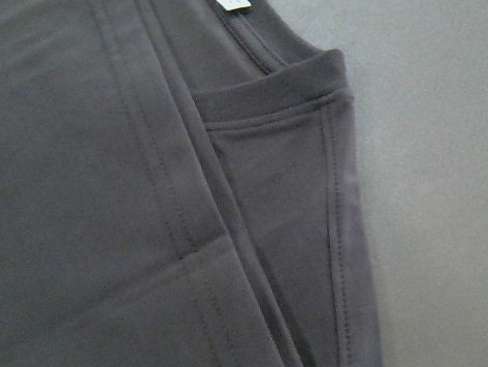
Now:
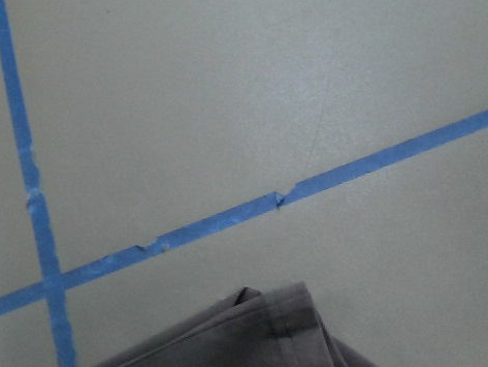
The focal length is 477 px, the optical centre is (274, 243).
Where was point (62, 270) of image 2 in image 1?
out of view
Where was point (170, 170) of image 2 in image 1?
out of view
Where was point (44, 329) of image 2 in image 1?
out of view
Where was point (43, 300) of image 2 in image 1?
out of view
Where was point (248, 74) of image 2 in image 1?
out of view
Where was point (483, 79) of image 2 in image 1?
out of view
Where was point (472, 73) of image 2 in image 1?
out of view
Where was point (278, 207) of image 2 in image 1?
out of view
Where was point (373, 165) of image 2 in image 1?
out of view
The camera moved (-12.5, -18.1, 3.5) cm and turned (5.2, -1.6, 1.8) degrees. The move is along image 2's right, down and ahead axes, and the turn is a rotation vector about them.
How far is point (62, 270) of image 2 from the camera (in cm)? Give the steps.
Match in image 1: out of view, so can't triangulate
Depth ~ 25.4 cm
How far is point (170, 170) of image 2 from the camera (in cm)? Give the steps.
Match in image 1: out of view, so can't triangulate
Depth ~ 27.2 cm
